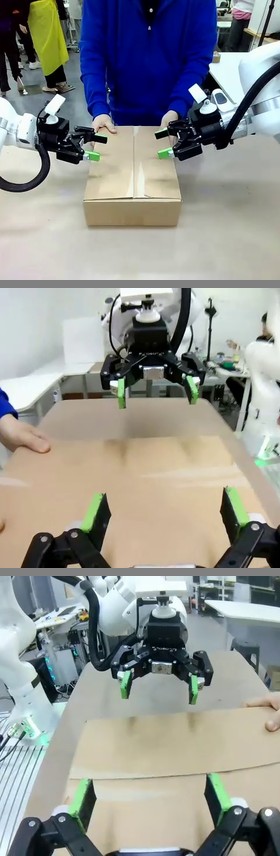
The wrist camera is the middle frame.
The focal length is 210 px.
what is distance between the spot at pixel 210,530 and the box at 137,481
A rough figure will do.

~107 millimetres

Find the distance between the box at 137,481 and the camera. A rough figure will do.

~258 millimetres

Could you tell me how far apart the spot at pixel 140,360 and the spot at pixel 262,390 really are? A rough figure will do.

~492 millimetres

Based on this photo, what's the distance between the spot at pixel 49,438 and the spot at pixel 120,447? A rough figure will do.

~130 millimetres

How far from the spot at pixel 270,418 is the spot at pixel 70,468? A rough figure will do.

~630 millimetres

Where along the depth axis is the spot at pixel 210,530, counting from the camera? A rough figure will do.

~189 millimetres

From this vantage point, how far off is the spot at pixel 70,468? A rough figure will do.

~279 millimetres

